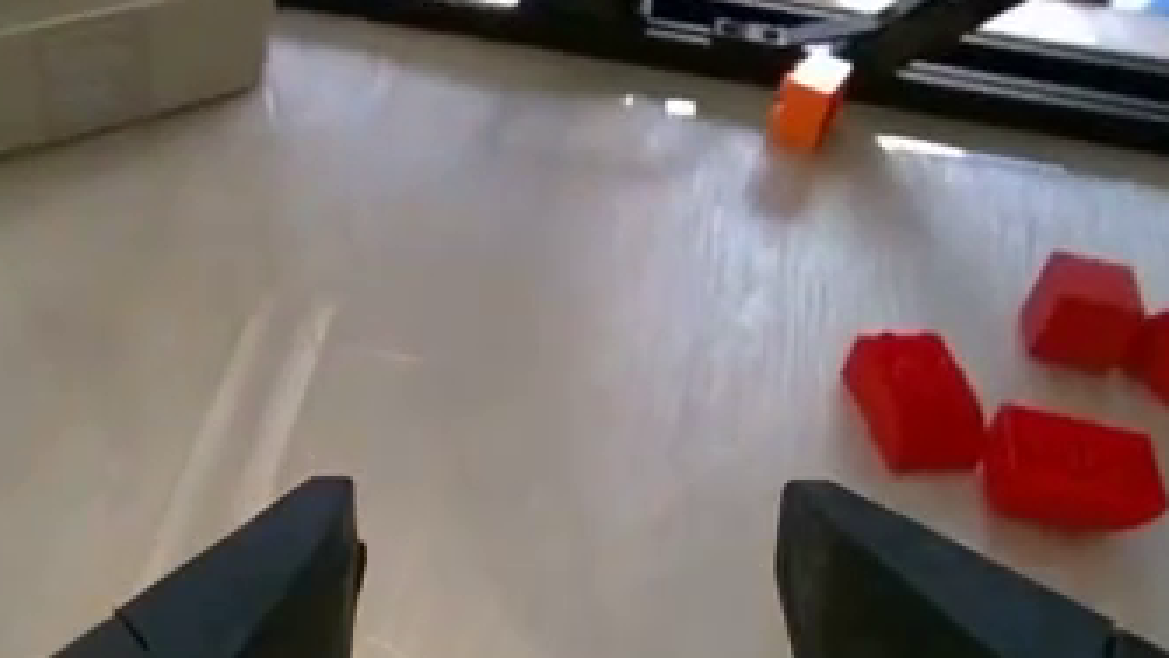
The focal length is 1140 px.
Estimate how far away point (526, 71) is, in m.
0.56
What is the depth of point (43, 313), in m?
0.40
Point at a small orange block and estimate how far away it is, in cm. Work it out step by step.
Position in the image: (810, 113)
Opposite edges: (785, 148), (832, 54)
Size in the image = sqrt((832 - 785)^2 + (148 - 54)^2) = 105 px
Physical size ≈ 5.0 cm
Distance from the camera = focal length * physical size / size in the image = 1140 * 5.0 / 105 = 54.3 cm
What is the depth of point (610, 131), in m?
0.52
